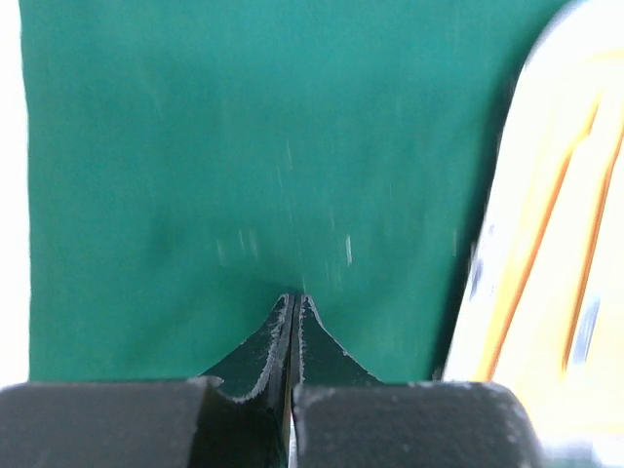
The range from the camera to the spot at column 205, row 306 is 14.5 cm.
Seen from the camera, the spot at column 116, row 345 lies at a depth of 14.5 cm.
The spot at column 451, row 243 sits 15.0 cm from the camera.
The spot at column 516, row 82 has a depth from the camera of 13.9 cm.
